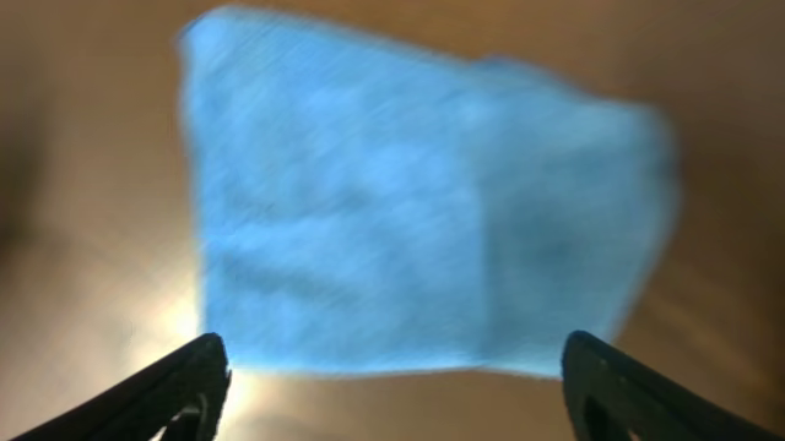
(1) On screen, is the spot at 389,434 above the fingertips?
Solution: no
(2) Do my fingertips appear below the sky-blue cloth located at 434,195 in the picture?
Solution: yes
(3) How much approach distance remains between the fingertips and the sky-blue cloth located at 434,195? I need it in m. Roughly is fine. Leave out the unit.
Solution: 0.18
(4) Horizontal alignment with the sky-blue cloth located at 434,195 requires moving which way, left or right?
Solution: right
